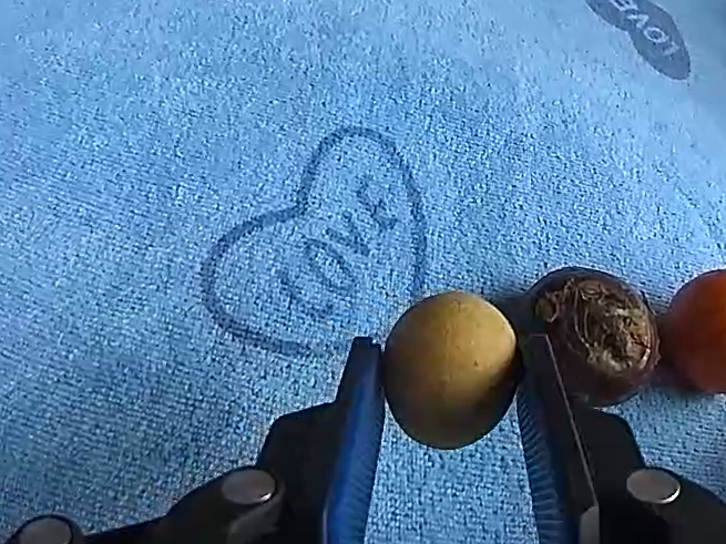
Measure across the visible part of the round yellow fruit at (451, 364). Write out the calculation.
Actual size ≈ 2.9 cm
Edges: (451, 290), (451, 450)
Size in the image = 450 − 290 = 160 px
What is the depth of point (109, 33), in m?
0.203
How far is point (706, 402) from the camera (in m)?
0.194
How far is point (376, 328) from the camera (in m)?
0.173
